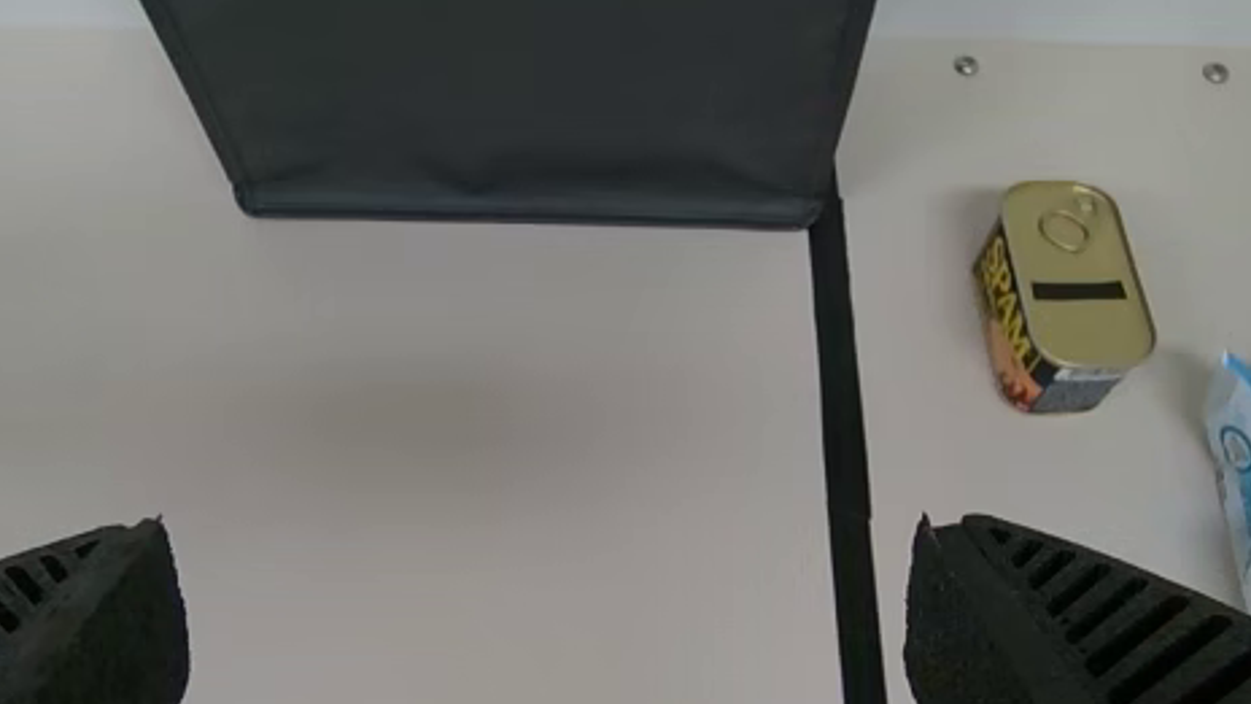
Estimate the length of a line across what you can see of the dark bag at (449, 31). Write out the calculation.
Actual span: about 29.4 cm
Opposite edges: (160, 31), (864, 31)
Span in the image = 864 - 160 = 704 px
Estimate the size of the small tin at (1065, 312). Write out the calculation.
Actual span: about 11.0 cm
Opposite edges: (1039, 180), (1085, 408)
Span in the image = sqrt((1085 - 1039)^2 + (408 - 180)^2) = 233 px
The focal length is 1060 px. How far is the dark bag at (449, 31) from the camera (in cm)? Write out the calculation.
Distance from the camera = focal length * actual span / span in the image = 1060 * 29.4 / 704 = 44.3 cm
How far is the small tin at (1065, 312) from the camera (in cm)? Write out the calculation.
Distance from the camera = focal length * actual span / span in the image = 1060 * 11.0 / 233 = 50.0 cm
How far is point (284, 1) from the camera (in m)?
0.43
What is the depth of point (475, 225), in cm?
54.0
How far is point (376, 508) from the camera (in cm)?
47.3
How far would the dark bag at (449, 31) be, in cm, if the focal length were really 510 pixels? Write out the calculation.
Distance from the camera = focal length * actual span / span in the image = 510 * 29.4 / 704 = 21.3 cm
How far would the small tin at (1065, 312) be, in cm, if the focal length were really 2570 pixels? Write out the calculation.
Distance from the camera = focal length * actual span / span in the image = 2570 * 11.0 / 233 = 121.3 cm
